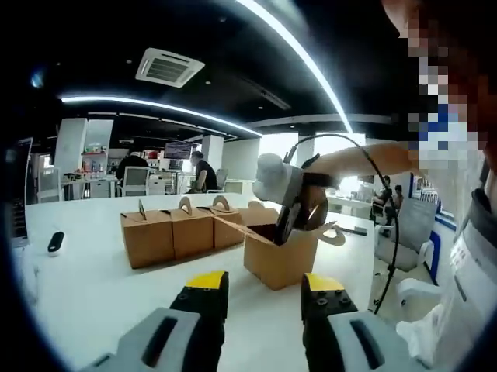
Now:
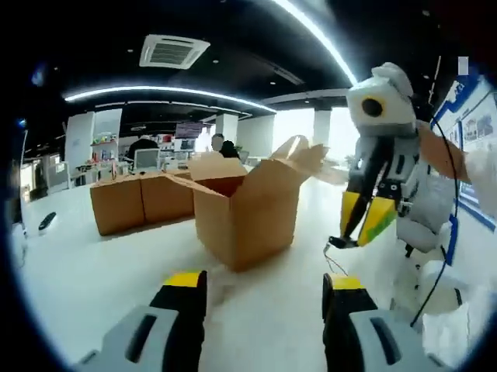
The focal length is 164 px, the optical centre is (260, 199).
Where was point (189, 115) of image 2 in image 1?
[176, 134]
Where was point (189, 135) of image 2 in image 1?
[177, 155]
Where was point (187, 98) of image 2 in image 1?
[177, 116]
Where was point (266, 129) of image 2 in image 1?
[251, 152]
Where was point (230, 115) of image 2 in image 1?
[216, 136]
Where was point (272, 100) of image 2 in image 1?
[258, 123]
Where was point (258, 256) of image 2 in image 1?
[279, 282]
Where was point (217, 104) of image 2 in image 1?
[204, 124]
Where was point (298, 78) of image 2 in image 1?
[285, 103]
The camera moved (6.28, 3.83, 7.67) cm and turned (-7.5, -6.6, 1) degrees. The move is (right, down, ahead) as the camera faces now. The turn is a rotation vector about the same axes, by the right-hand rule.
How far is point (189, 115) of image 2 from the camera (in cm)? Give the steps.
Match in image 1: (176, 134)
Lens distortion: too large to triangulate
Estimated depth ≈ 492.6 cm
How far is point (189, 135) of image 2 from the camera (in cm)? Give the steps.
Match in image 1: (177, 155)
Lens distortion: too large to triangulate
Estimated depth ≈ 284.4 cm
